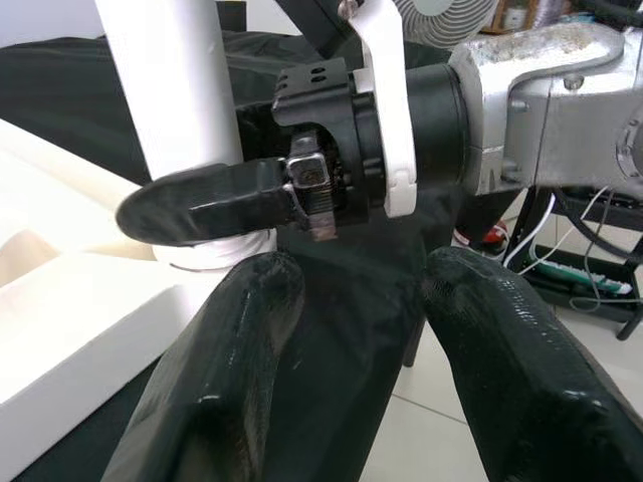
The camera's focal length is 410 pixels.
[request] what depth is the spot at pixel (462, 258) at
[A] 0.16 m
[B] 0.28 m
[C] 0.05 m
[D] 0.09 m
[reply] D
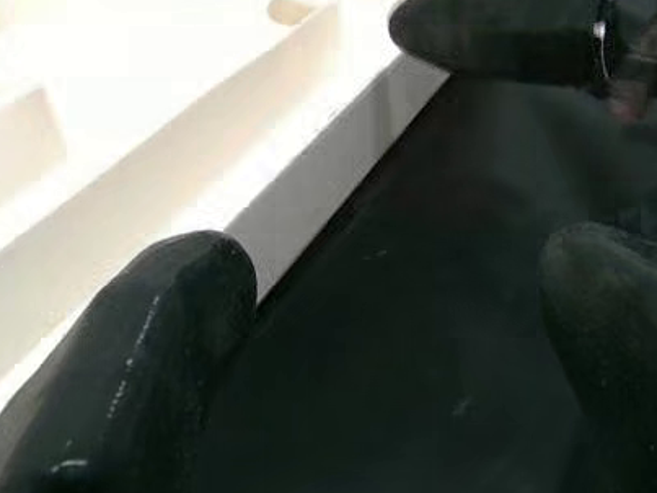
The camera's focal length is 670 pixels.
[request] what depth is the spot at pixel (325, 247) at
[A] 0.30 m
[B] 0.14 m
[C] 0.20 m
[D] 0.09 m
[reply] C
